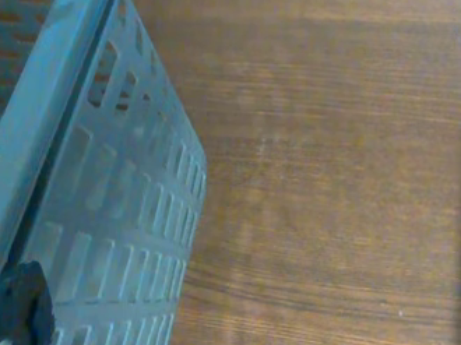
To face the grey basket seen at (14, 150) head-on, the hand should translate 7 cm left and 1 cm up.
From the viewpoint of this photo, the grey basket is 12 cm away.
